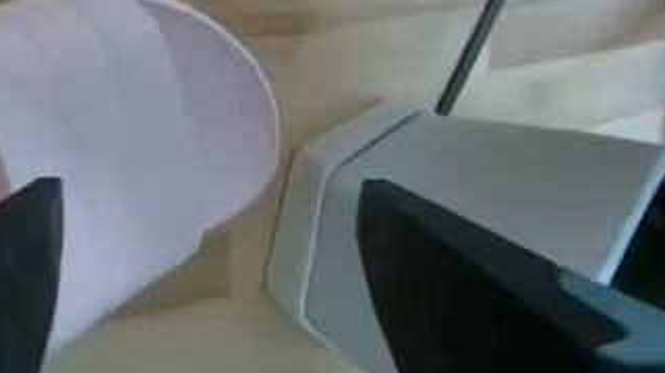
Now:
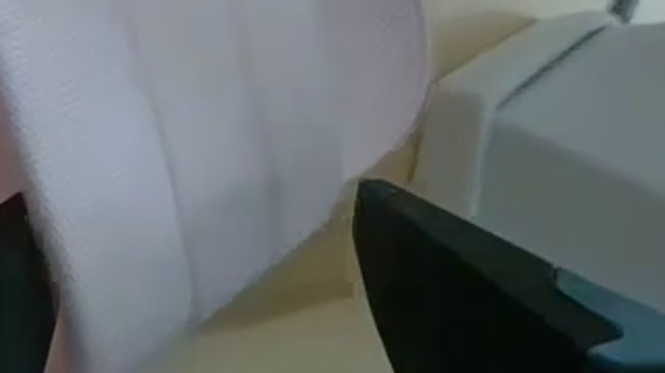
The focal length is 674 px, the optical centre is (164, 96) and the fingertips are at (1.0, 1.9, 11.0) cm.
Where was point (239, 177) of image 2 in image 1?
[128, 236]
